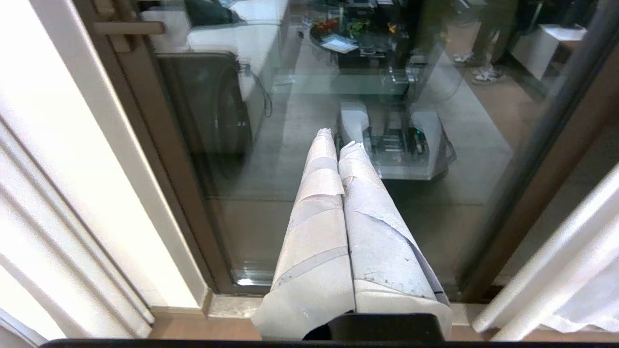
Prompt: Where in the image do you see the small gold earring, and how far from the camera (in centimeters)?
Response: can't see any small gold earring

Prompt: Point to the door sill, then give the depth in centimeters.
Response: (x=232, y=309), 124.7 cm

